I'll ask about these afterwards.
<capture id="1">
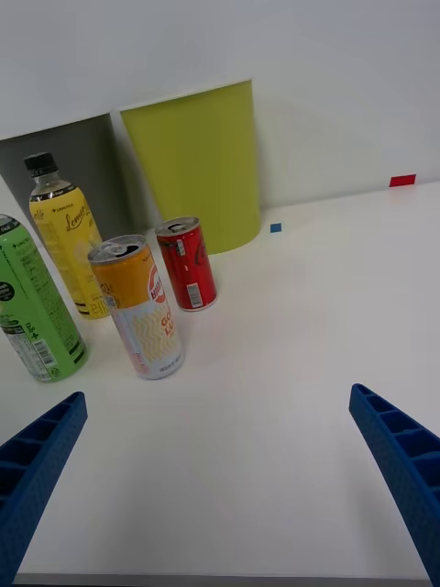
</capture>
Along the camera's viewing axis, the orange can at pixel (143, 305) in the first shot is 12.2 in out.
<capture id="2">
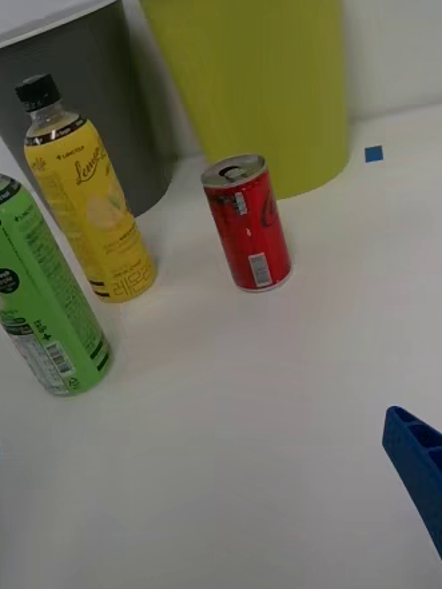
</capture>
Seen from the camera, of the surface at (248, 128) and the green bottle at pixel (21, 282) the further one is the surface at (248, 128).
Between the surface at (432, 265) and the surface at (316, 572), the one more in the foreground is the surface at (316, 572).
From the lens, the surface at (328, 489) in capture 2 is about 11.6 in away.
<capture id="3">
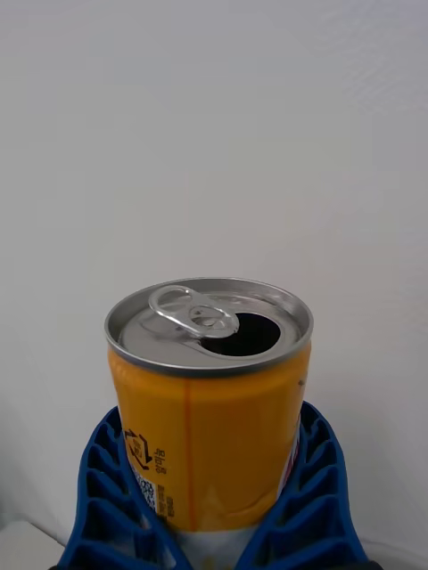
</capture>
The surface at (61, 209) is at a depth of 11.8 in.
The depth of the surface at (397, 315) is 6.7 in.
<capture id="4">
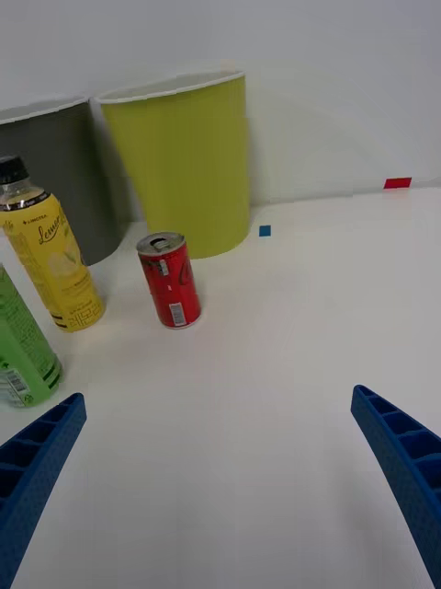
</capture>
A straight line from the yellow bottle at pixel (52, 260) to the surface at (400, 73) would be 22.2 in long.
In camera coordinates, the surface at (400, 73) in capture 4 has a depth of 21.2 in.
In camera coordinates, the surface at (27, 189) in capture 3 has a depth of 12.6 in.
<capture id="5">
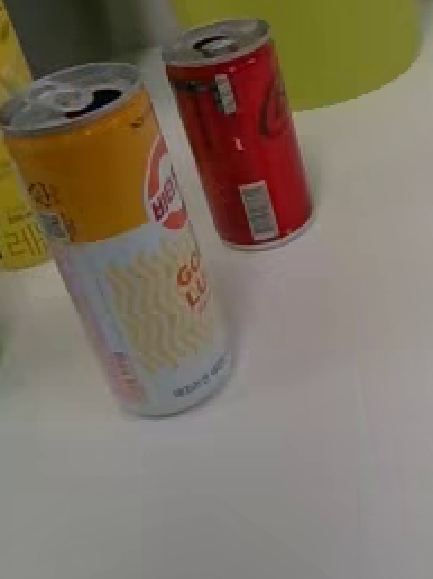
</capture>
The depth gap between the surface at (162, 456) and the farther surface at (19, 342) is 3.5 in.
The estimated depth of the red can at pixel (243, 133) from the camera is 16.0 in.
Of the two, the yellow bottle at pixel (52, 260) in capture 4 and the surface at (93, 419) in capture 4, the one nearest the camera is the surface at (93, 419) in capture 4.
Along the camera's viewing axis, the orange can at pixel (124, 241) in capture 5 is 12.4 in out.
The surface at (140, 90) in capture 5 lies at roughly 11.9 in from the camera.
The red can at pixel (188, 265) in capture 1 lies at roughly 16.1 in from the camera.
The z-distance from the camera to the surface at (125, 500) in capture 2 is 12.7 in.
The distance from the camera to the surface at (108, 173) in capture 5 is 11.9 in.
